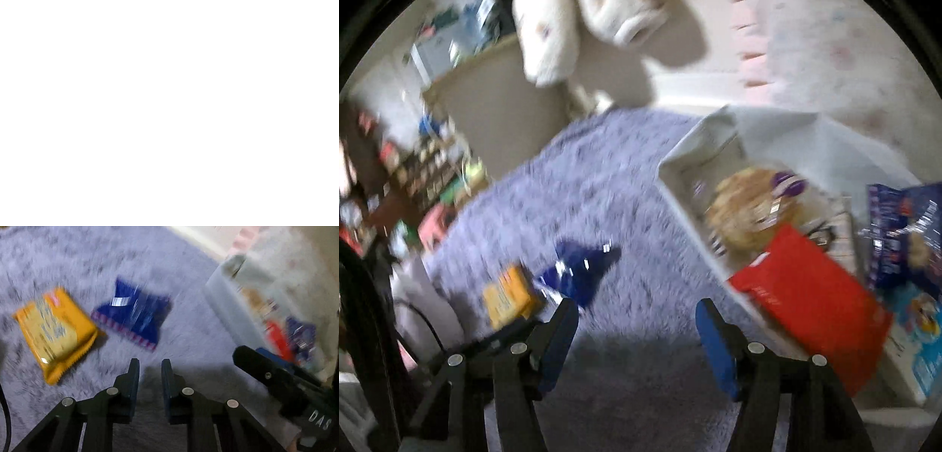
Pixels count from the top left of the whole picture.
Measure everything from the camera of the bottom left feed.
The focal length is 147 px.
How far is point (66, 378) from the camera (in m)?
0.116
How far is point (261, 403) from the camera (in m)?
0.164
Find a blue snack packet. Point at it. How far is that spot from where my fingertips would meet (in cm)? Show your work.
Where the fingertips would meet: at (150, 364), depth: about 13.1 cm
Blue snack packet: at (132, 315), depth: about 15.9 cm
Ahead = object depth - fingertip depth = 15.9 - 13.1 = 2.8 cm
Right of the fingertips: about -2.0 cm
Down from the fingertips: about -4.5 cm
Distance = sqrt(ahead^2 + right^2 + down^2) = sqrt(2.8^2 + (-2.0)^2 + (-4.5)^2) = 5.7 cm
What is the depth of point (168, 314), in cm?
20.3
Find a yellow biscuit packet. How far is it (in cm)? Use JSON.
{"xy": [57, 327], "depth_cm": 12.0}
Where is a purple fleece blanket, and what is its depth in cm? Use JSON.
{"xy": [76, 246], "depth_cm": 21.9}
